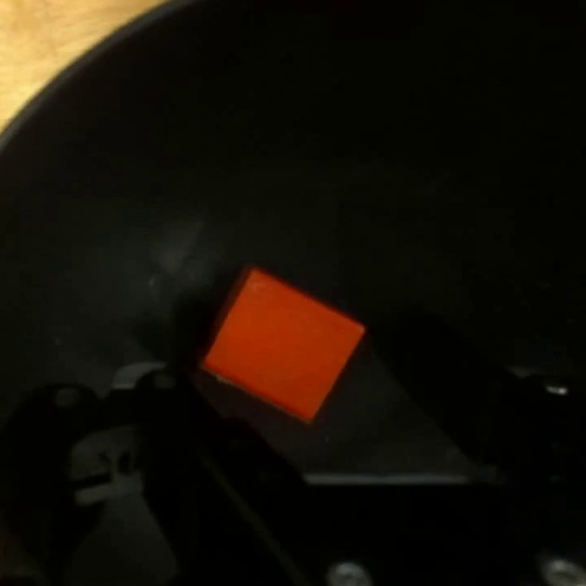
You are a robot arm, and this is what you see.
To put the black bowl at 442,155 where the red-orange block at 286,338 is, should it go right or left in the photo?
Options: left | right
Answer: left
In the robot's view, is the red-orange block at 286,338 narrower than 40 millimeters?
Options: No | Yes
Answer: Yes
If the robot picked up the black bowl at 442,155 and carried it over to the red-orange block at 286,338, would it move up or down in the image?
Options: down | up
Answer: down
